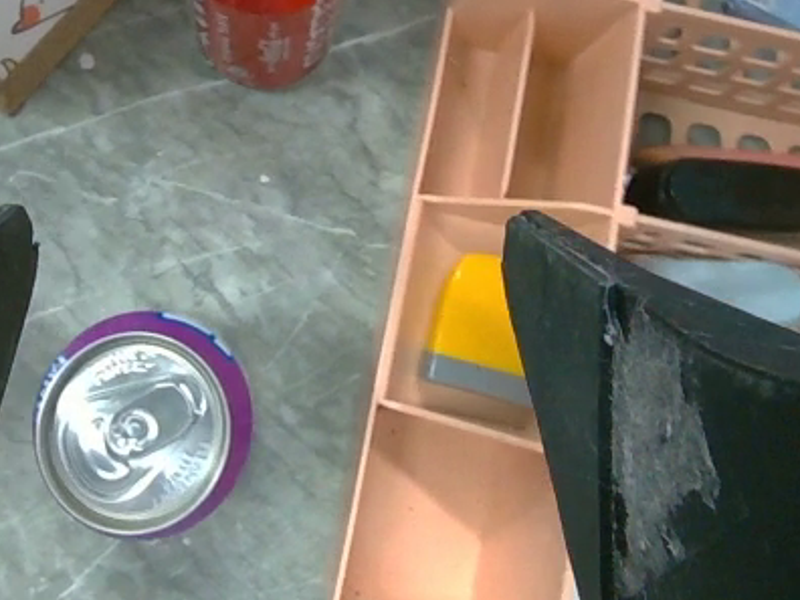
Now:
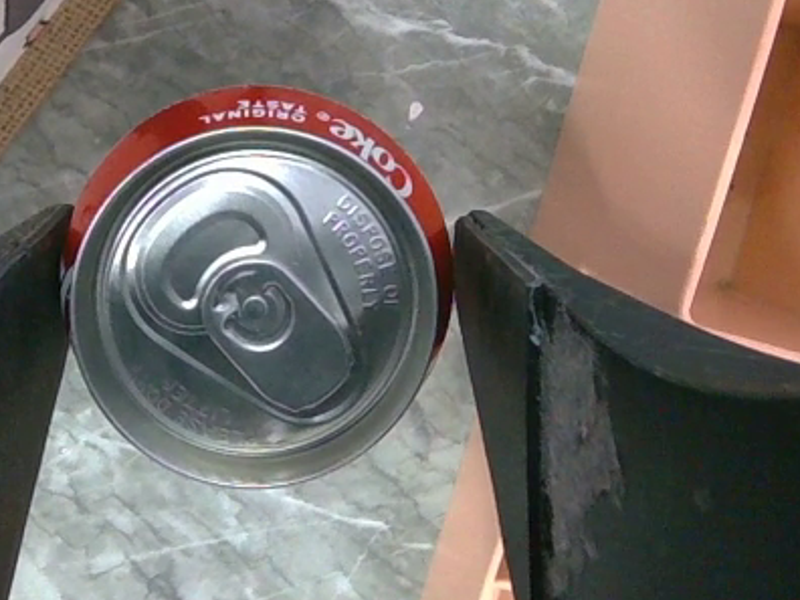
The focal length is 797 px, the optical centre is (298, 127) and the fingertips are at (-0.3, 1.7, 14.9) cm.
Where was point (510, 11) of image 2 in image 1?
out of view
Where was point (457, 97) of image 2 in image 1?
out of view
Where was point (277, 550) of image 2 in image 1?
[282, 253]
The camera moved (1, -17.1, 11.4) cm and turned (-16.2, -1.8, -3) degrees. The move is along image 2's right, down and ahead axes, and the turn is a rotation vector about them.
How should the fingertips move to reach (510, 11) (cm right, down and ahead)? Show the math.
Match in image 1: out of view, so can't triangulate
Estimated depth ≈ 23.0 cm
Right of the camera = (x − centre x) × depth / focal length = (510 − 298) × 23.0 / 797 = 6.1 cm
Down from the camera = (y − centre y) × depth / focal length = (11 − 127) × 23.0 / 797 = -3.3 cm
Offset = (right, down, depth) − fingertips = (6.1, -3.3, 23.0) − (-0.3, 1.7, 14.9) = (6.4, -5.0, 8.1) cm
Between the fingers? no
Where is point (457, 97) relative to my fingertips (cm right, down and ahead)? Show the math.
Match in image 1: out of view, so can't triangulate
Estimated depth ≈ 23.0 cm
Right of the camera = (x − centre x) × depth / focal length = (457 − 298) × 23.0 / 797 = 4.6 cm
Down from the camera = (y − centre y) × depth / focal length = (97 − 127) × 23.0 / 797 = -0.9 cm
Offset = (right, down, depth) − fingertips = (4.6, -0.9, 23.0) − (-0.3, 1.7, 14.9) = (4.9, -2.6, 8.1) cm
Between the fingers? no
